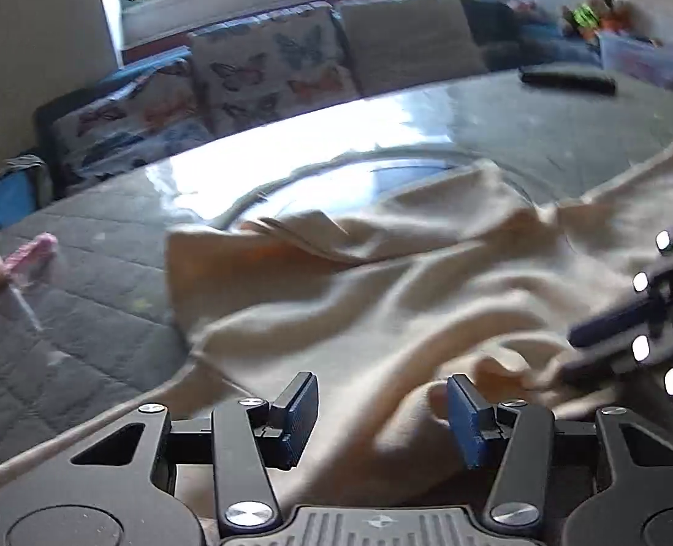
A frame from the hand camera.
1. How far into the scene is the spot at pixel (141, 112), counting from the camera (cm)?
156.3 centimeters.
2. Tell me how far it is between the spot at pixel (141, 112) and the spot at pixel (179, 133). Use cm.
18.6 centimeters.
3. What's the straight distance from the spot at pixel (515, 346) over to the spot at pixel (346, 469) (cm)?
10.8 centimeters.
4. How far back from the lens is the spot at pixel (522, 211) (cm)?
30.2 centimeters.
5. Need to know if the spot at pixel (179, 133) is further from the camera than the spot at pixel (346, 469). Reply YES or NO.
YES.
6. Which of these is closer to the viewer: the spot at pixel (515, 346) or the spot at pixel (94, 227)?
The spot at pixel (515, 346).
7. What's the z-distance of the spot at pixel (602, 11) from the camera (cm)?
148.5 centimeters.
